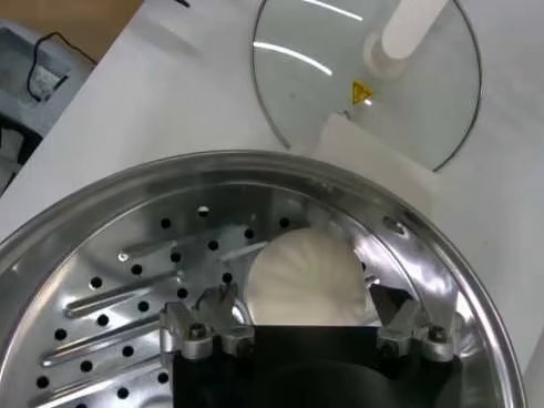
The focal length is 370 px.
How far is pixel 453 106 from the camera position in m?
0.446

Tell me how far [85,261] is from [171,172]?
0.096m

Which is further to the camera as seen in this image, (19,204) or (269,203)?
(19,204)

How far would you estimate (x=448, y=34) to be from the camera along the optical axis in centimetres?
45.5

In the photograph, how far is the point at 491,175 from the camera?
1.472ft

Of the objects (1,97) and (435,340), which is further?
(1,97)

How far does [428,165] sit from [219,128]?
0.813ft

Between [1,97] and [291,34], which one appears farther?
[1,97]

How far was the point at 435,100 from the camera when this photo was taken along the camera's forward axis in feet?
1.455

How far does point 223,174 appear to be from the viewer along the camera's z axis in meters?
0.183

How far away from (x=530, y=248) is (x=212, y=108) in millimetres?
425

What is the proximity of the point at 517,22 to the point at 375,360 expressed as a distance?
1.752ft

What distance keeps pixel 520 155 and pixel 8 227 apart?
23.15 inches

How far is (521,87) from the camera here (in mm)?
466

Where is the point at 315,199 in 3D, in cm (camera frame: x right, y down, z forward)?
(2.9, -0.3, 24.8)

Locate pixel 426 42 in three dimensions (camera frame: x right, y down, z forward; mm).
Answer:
(192, -200, 449)

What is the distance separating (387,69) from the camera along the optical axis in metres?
0.394

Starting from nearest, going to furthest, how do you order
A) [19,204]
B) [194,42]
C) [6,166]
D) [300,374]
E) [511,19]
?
[300,374]
[19,204]
[194,42]
[511,19]
[6,166]

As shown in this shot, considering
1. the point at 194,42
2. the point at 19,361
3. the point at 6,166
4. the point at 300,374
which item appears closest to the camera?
the point at 300,374

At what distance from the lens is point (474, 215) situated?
0.439 meters

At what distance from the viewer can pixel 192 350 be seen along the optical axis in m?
0.140

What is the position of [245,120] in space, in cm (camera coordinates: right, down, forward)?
(-2.9, -9.2, 40.7)

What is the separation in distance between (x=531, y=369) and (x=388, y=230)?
356 millimetres
